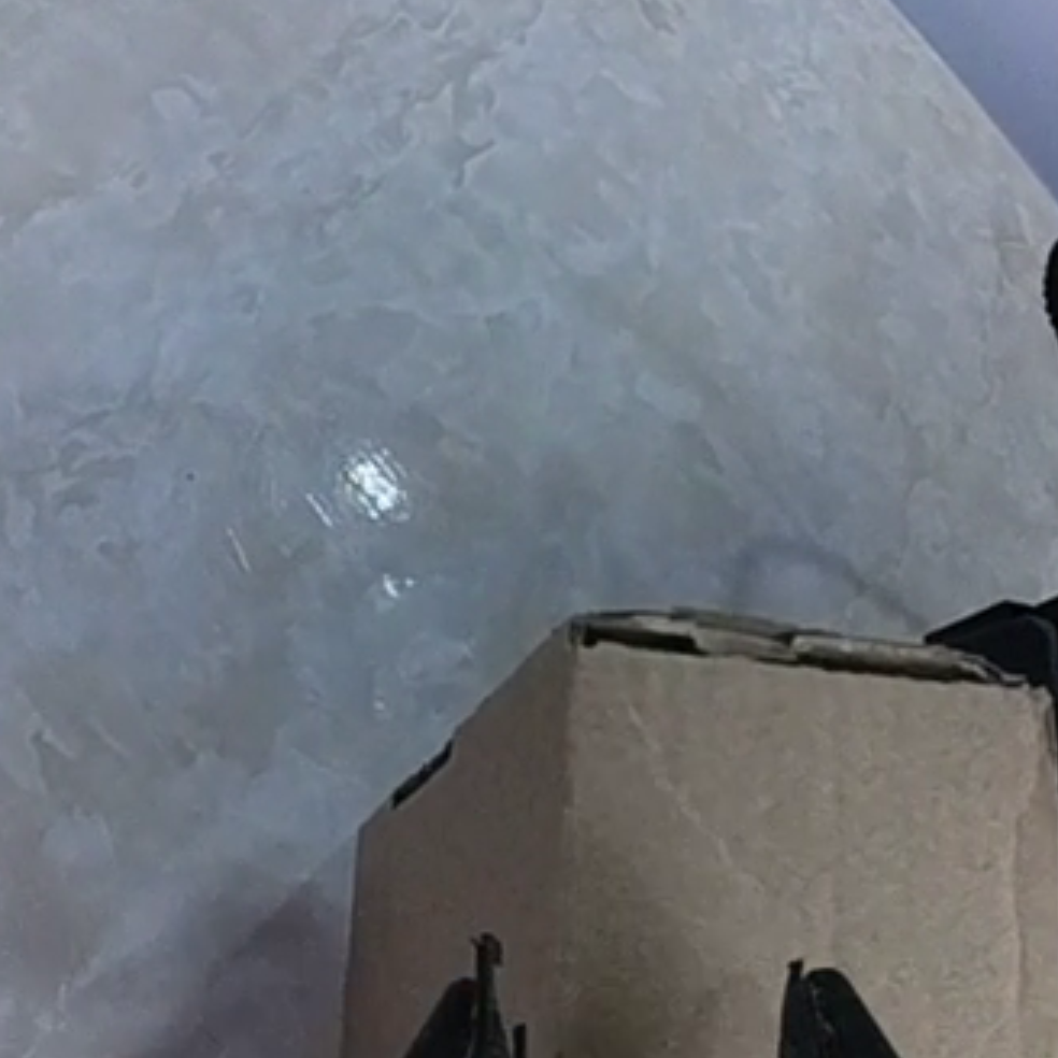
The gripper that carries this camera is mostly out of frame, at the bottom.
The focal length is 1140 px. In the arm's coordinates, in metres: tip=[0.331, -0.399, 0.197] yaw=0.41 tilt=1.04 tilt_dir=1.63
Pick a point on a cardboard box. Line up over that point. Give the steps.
Cardboard box: at (688, 804)
Going straight down, the gripper lands at: (572, 1018)
Error right in the picture ≈ 0.013 m
Error up in the picture ≈ 0.023 m
Picture right, in the arm's axes = (cos(yaw), sin(yaw)) = (cos(0.41), sin(0.41)) = (0.917, 0.399)
Picture up, in the arm's axes = (-sin(yaw), cos(yaw)) = (-0.399, 0.917)
Move = error right × picture right + error up × picture up = 0.013 × (0.917, 0.399) + 0.023 × (-0.399, 0.917) = (0.003, 0.026) m
Goal = tip + move = (0.331, -0.399) + (0.003, 0.026) = (0.334, -0.373) m
Length of the move = √(0.003² + 0.026²) = 0.026 m
Lined up before moving (within 0.02 m)? 0.026 ≥ 0.02, so no
